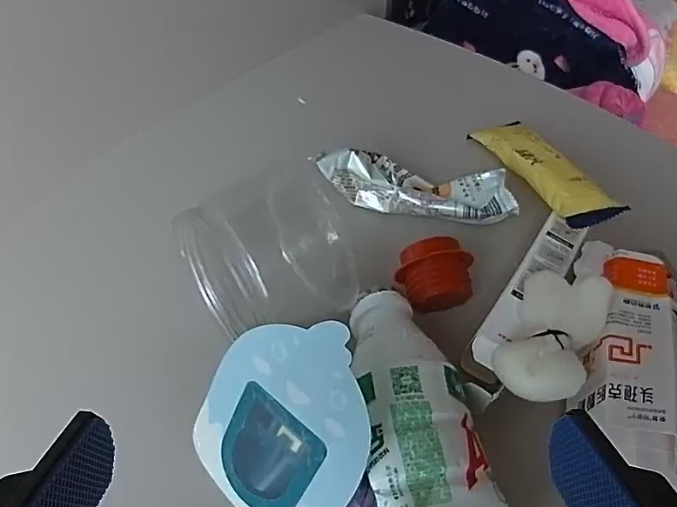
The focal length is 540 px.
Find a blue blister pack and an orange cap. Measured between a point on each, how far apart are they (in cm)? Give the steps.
Blue blister pack: at (276, 431), depth: about 20.9 cm
Orange cap: at (432, 275), depth: about 27.6 cm
Offset in the image plane: about 9.8 cm
Depth offset = 27.6 - 20.9 = 6.7 cm
Total distance = sqrt(offset in the image plane^2 + depth offset^2) = sqrt(9.8^2 + 6.7^2) = 11.9 cm
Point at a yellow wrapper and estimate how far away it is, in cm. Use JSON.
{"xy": [546, 166], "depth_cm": 32.2}
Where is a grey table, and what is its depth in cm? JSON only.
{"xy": [54, 266], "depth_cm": 31.2}
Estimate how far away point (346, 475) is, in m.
0.193
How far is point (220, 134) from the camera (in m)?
0.401
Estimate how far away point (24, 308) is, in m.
0.290
